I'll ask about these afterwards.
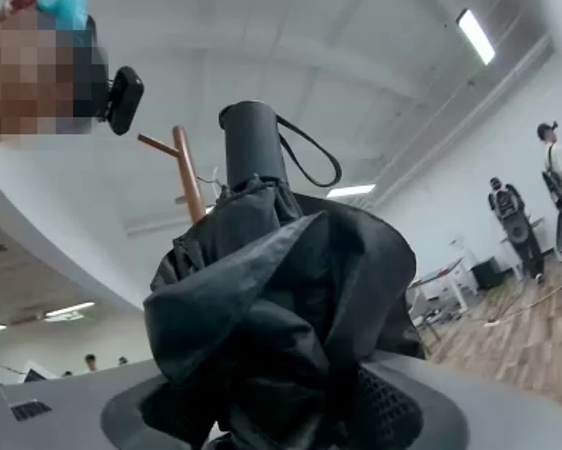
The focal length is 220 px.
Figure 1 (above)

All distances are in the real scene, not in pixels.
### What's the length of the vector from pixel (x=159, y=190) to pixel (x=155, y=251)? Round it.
approx. 2.1 meters

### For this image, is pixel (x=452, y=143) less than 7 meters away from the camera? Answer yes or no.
yes

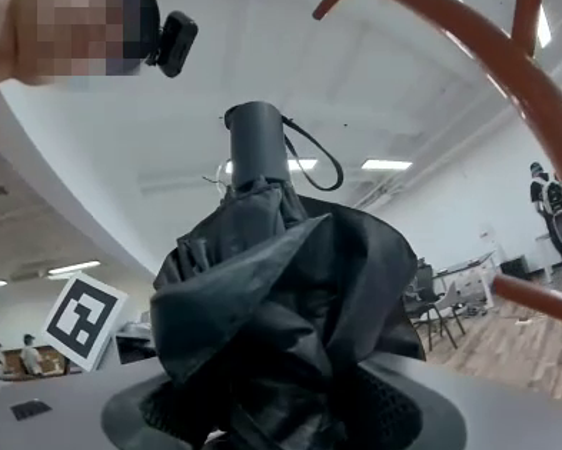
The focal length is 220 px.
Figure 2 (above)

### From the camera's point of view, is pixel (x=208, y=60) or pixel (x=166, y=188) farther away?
pixel (x=166, y=188)

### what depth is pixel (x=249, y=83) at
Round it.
approx. 2.8 meters

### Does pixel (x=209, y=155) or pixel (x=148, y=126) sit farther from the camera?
pixel (x=209, y=155)

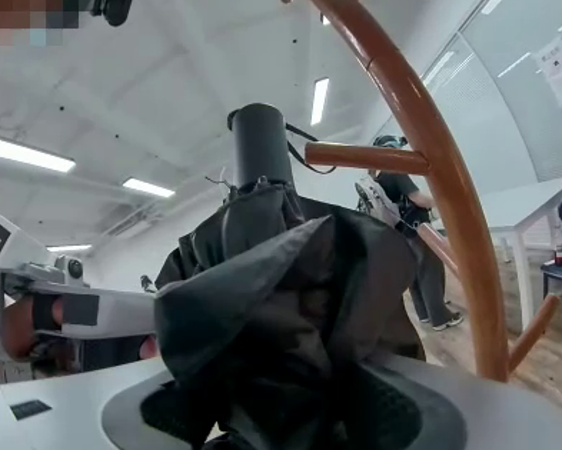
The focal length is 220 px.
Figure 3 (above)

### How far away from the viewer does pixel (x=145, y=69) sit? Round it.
approx. 2.4 meters

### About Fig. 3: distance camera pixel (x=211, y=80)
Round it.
approx. 3.1 meters

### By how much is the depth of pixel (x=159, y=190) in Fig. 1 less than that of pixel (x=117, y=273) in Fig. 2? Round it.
1.8 meters

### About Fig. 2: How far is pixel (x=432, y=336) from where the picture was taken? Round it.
approx. 2.8 meters

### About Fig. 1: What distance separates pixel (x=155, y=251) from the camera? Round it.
approx. 5.0 meters

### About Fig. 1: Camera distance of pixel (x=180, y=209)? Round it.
approx. 4.3 meters

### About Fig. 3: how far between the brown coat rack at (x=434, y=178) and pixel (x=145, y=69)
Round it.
approx. 3.8 meters

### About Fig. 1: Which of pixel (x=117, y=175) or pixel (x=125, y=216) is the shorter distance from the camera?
pixel (x=117, y=175)

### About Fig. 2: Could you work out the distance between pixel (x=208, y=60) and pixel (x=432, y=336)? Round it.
approx. 5.2 meters

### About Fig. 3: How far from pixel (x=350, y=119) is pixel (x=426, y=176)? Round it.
approx. 5.3 meters

